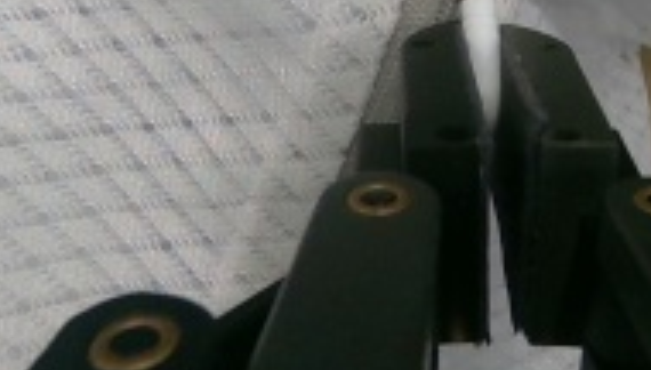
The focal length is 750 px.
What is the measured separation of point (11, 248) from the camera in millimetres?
141

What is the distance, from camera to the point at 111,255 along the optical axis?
0.141m

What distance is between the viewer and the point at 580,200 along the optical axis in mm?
78

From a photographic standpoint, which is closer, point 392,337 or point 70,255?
point 392,337

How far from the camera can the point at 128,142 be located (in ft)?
0.457

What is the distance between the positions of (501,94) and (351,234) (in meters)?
0.037

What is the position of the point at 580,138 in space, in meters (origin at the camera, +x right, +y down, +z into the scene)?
(0.027, -0.005, 0.077)

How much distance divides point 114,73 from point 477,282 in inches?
3.20

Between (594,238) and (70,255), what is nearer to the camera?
(594,238)

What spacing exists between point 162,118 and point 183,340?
8.1 centimetres

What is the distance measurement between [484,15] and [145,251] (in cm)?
7.4

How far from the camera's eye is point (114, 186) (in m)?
0.140

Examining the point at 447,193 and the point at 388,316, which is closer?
the point at 388,316

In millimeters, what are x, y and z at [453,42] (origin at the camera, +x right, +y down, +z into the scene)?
(18, -20, 104)

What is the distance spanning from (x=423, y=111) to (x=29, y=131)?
0.267 feet

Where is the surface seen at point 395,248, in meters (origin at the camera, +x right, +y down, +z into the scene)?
(0.007, 0.006, 0.069)

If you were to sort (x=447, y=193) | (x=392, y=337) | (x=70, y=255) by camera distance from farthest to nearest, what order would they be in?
(x=70, y=255) > (x=447, y=193) > (x=392, y=337)

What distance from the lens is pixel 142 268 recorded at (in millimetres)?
142

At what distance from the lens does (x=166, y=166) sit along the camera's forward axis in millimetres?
140

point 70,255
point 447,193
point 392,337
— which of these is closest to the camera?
point 392,337

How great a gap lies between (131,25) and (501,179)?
0.077 metres

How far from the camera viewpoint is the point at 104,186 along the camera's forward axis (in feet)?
0.460

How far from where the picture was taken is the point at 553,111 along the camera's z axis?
82mm
